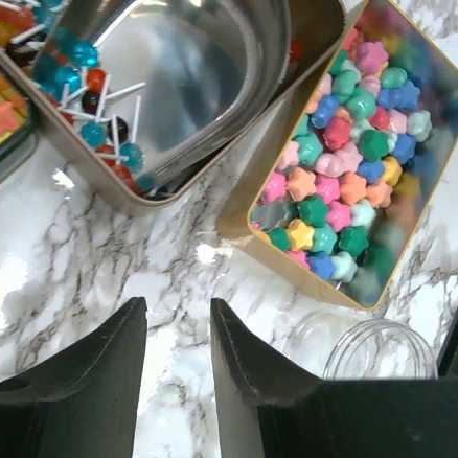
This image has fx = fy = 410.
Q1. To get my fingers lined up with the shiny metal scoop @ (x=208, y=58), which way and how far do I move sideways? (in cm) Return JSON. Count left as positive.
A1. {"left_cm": -1.8}

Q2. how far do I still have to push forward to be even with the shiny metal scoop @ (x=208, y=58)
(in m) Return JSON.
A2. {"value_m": 0.194}

